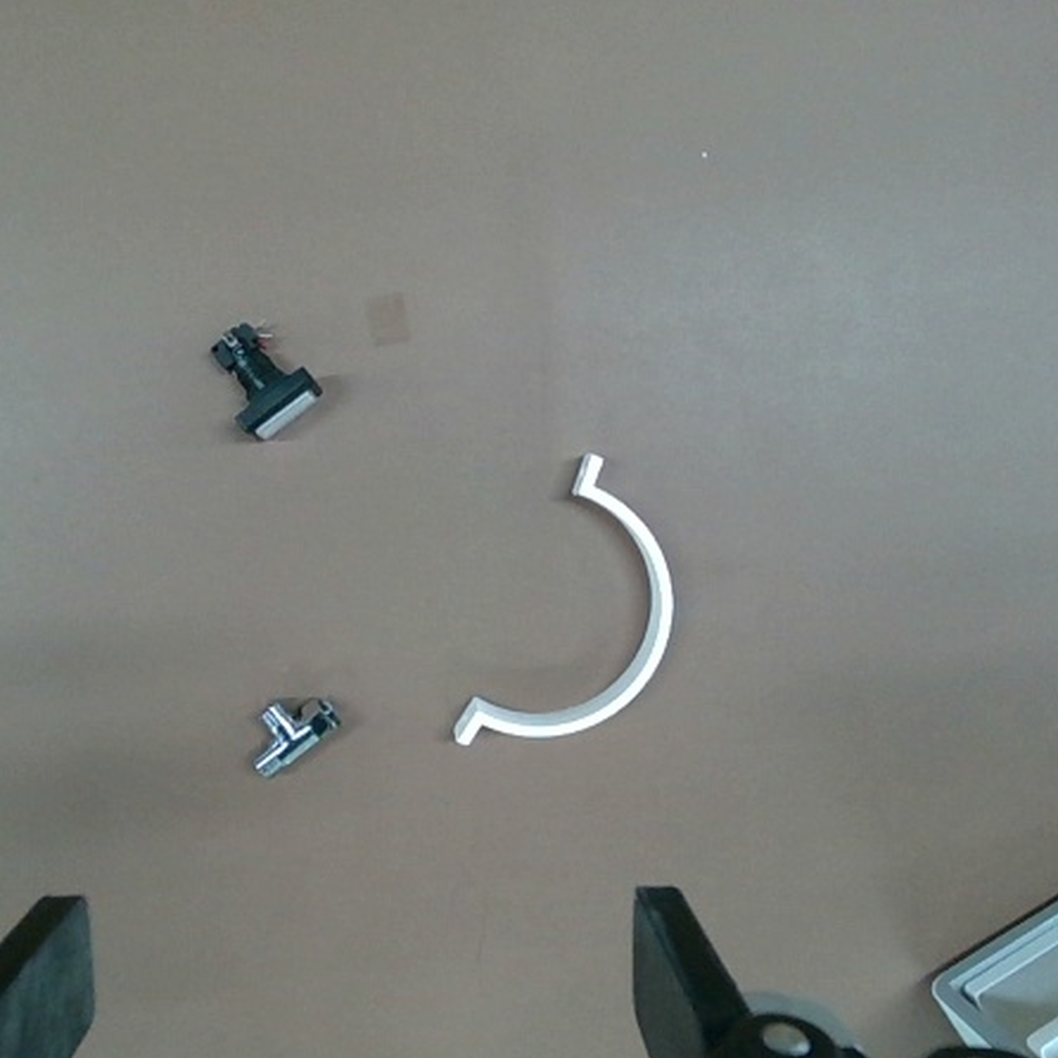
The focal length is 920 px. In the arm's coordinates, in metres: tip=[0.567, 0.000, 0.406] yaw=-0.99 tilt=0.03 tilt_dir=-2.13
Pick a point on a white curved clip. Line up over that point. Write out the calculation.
White curved clip: pixel (482, 715)
Spot straight below the gripper: (400, 589)
Offset right in the image ≈ 0.048 m
Offset up in the image ≈ -0.076 m
Image right, in the arm's axes = (cos(yaw), sin(yaw)) = (cos(-0.99), sin(-0.99)) = (0.549, -0.836)
Image up, in the arm's axes = (-sin(yaw), cos(yaw)) = (0.836, 0.549)
Move = offset right * image right + offset up * image up = 0.048 * (0.549, -0.836) + (-0.076) * (0.836, 0.549) = (-0.037, -0.082) m
Target = tip + move = (0.567, 0.000) + (-0.037, -0.082) = (0.530, -0.082) m
Length of the move = sqrt((-0.037)^2 + (-0.082)^2) = 0.090 m
Already lined up (within 0.02 m)? 0.090 >= 0.02, so no
